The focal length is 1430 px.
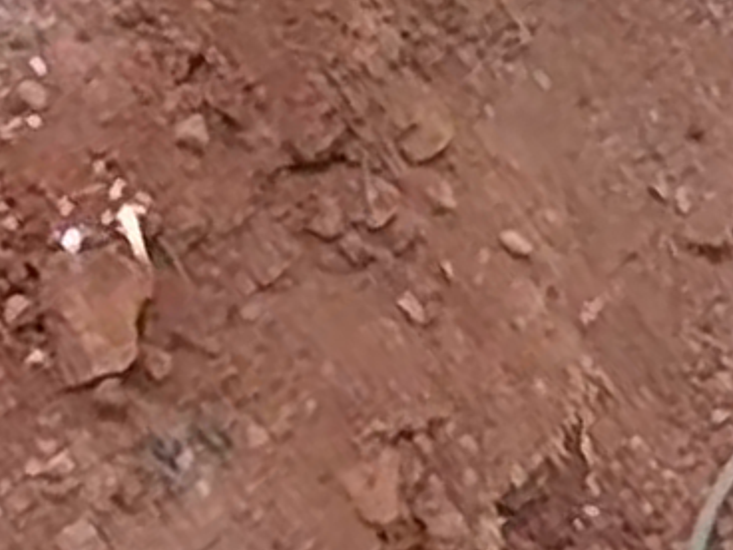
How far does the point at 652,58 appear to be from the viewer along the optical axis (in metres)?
1.658

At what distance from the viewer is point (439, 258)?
144.7 cm

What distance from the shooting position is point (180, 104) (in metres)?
1.261

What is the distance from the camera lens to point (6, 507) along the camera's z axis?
116.2 centimetres

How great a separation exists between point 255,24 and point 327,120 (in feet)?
0.368

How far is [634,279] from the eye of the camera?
1.598 m

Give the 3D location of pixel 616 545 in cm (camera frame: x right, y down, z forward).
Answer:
(25.5, 27.3, 147.7)

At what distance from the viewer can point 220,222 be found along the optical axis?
1.279m

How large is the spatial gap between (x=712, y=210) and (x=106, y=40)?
75.8 centimetres

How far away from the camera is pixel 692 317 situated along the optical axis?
160.4cm

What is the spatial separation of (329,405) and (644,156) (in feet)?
1.740

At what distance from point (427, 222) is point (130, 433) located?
386 mm

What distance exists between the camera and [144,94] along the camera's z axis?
1244 mm

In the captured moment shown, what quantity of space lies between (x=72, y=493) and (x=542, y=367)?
529 millimetres

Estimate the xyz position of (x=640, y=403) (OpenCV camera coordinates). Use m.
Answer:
(0.295, 0.137, 1.548)

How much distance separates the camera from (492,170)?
1503 mm

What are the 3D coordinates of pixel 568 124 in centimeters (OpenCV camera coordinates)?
(23.3, -17.3, 163.2)
